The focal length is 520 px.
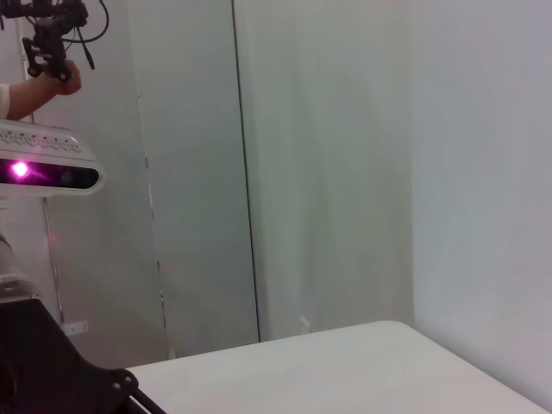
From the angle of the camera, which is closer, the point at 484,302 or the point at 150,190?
the point at 484,302

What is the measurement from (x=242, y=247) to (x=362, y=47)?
1.10 meters

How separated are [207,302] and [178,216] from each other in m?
0.34

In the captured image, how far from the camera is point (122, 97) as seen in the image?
67.87 inches

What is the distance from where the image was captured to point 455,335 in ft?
2.29

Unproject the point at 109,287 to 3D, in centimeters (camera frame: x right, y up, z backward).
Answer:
(-61.3, -28.3, -187.6)

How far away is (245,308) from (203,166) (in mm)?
550

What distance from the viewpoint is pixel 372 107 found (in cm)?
90.6

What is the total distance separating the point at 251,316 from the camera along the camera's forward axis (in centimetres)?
194.9

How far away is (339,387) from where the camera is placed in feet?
2.06

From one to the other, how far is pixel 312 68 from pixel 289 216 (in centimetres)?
43.6

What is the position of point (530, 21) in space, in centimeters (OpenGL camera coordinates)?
(24.5, 18.3, -51.8)

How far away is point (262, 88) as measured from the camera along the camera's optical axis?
1.48 m

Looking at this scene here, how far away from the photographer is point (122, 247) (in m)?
1.85

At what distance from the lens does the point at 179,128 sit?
176.7 centimetres

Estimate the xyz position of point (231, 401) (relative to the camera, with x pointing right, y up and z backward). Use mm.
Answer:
(-58, -224, -608)

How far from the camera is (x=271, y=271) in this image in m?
1.67

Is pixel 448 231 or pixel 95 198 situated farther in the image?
pixel 95 198

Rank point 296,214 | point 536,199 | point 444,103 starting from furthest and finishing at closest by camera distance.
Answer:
point 296,214, point 444,103, point 536,199

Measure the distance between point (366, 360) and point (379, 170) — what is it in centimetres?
34.9

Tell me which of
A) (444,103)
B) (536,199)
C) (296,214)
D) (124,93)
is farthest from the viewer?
(124,93)

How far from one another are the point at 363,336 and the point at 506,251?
0.27 metres
